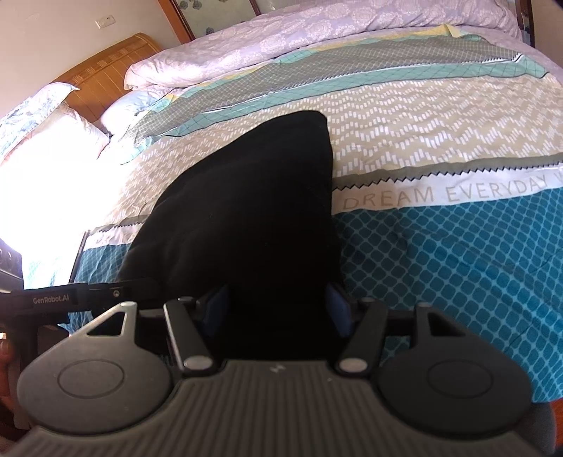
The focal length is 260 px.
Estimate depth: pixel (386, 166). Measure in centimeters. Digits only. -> 27.4
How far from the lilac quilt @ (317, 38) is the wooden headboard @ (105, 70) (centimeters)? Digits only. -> 121.3
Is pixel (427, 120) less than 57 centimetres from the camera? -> Yes.
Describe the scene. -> A gripper reaches over a bed with a patterned cover in teal, beige and grey. A piece of black fabric is draped in front of it. Pale floral bedding, pillows and a wooden headboard are visible farther back.
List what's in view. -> Black fabric, bed, patterned bedcover, floral bedding, pillows, wooden headboard, gripper
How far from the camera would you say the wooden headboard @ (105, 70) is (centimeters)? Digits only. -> 109.3
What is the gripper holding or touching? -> The gripper appears to be holding a piece of black fabric.
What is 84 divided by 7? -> 84 divided by 7 is 12.
